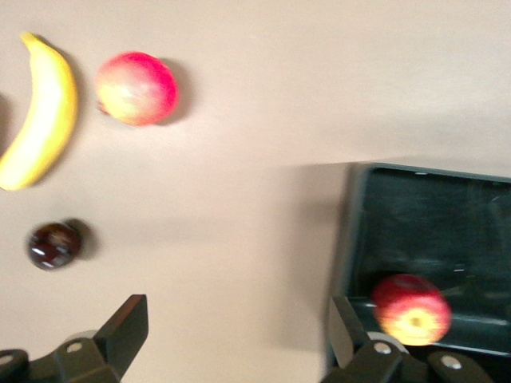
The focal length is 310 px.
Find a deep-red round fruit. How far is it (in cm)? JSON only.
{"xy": [136, 88], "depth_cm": 29.9}
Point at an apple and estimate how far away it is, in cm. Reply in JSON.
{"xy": [411, 309], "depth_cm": 32.2}
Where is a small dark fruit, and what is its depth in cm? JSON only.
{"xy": [55, 245], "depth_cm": 37.1}
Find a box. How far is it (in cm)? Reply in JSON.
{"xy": [447, 224], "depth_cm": 36.3}
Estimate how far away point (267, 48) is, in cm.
34.3
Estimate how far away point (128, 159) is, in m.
0.39
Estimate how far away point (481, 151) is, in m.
0.34
